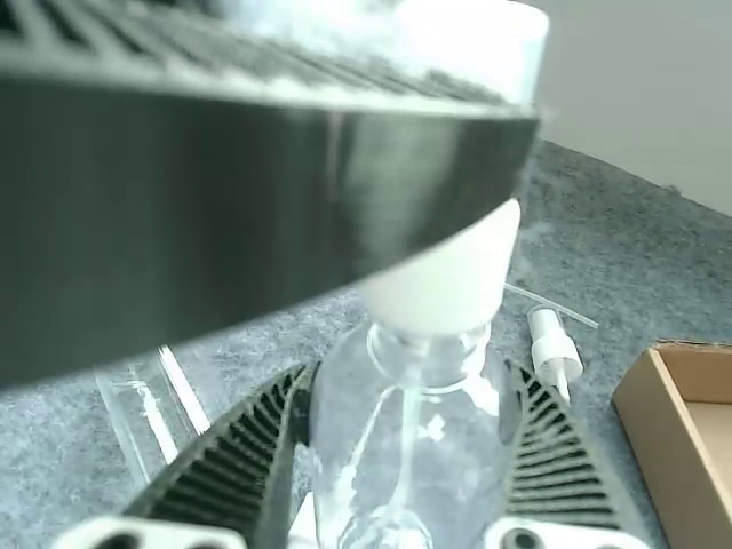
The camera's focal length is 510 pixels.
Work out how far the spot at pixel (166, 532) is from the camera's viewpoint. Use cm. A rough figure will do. roughly 7 cm
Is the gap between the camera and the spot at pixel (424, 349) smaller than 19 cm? yes
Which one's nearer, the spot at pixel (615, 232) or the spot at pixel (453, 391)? the spot at pixel (453, 391)
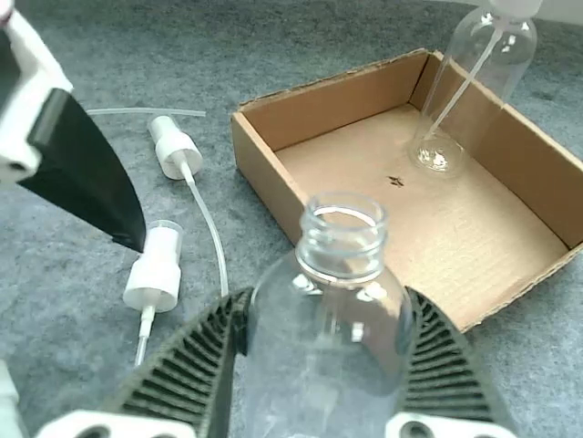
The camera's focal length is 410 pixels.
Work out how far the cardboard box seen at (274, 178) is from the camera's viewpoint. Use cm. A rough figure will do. roughly 21 cm
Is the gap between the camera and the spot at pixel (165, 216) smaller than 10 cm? no
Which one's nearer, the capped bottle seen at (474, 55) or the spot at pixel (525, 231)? the capped bottle seen at (474, 55)
